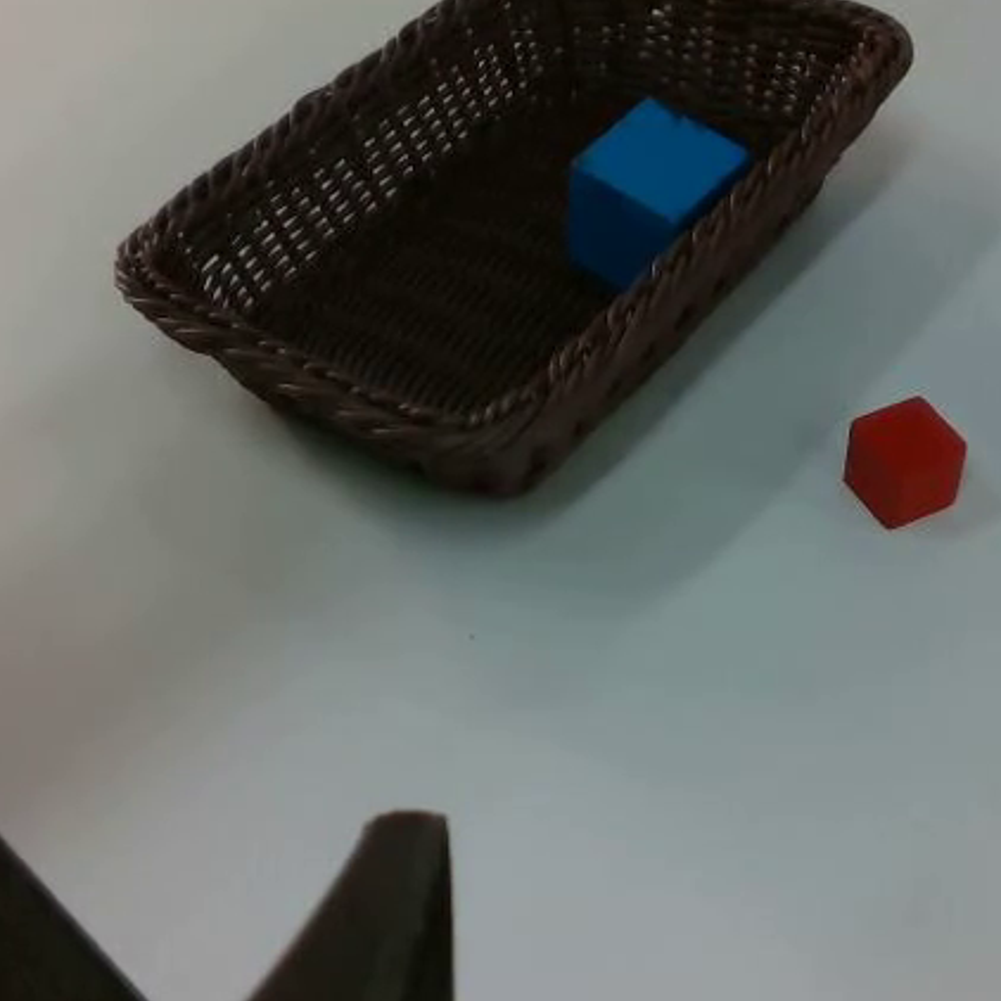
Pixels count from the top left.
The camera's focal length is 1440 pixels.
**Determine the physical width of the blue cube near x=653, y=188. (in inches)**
About 2.8 inches.

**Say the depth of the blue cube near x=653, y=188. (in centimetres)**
Somewhere near 53.5 centimetres.

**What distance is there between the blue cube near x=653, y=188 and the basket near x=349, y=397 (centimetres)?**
Estimated: 14.8 centimetres.

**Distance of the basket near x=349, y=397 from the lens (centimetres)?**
It's roughly 47.1 centimetres from the lens.

